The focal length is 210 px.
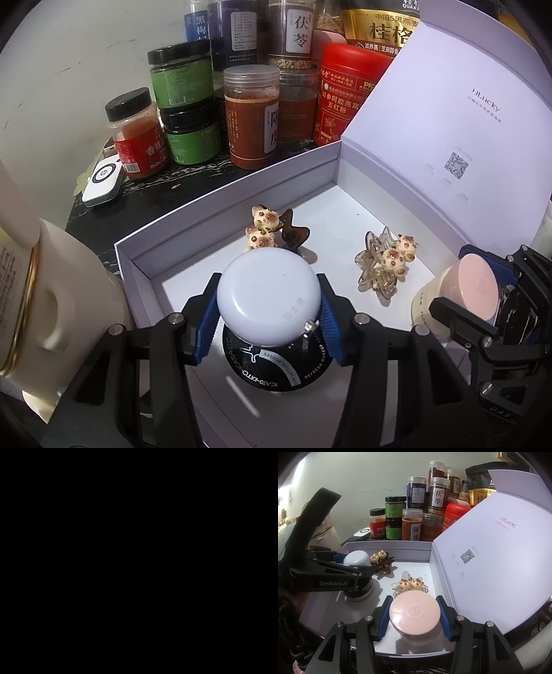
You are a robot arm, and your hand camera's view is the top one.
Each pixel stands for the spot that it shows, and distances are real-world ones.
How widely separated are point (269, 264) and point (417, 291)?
0.501 feet

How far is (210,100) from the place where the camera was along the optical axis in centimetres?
21.1

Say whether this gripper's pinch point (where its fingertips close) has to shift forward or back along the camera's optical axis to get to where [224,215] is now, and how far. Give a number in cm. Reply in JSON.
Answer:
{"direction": "forward", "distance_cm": 3.5}

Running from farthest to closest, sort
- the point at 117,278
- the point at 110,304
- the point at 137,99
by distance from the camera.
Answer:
the point at 137,99 > the point at 117,278 > the point at 110,304

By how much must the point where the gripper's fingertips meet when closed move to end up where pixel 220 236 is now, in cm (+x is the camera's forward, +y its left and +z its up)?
(4.7, 4.2, 2.1)

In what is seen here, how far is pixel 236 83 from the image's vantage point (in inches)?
6.86

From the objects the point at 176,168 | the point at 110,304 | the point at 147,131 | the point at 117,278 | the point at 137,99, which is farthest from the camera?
the point at 176,168

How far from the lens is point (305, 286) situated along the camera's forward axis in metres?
0.090

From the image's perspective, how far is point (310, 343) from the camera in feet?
0.341

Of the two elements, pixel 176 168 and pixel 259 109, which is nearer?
pixel 259 109

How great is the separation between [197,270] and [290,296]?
10.5 centimetres

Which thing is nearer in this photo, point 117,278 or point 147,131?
point 117,278

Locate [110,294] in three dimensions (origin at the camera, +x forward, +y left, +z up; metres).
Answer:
(0.077, 0.078, -0.036)

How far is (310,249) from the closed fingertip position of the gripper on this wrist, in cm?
6.3

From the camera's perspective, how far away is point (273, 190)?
0.598 feet

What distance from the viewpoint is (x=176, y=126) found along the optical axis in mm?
213

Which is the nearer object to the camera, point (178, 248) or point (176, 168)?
point (178, 248)

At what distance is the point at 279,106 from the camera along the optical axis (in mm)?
228

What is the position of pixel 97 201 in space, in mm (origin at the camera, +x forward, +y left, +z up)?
(204, 220, 25)

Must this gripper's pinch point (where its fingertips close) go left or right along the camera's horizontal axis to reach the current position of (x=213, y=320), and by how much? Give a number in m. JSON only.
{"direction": "left", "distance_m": 0.025}

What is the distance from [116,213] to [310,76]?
291mm

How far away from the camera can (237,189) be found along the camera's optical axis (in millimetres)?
158

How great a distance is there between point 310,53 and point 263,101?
0.344 ft

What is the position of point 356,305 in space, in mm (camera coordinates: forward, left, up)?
(149, -70, -68)

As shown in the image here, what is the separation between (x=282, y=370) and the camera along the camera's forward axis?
95 millimetres

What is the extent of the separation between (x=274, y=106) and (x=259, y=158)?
0.208ft

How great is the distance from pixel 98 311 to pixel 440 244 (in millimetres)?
242
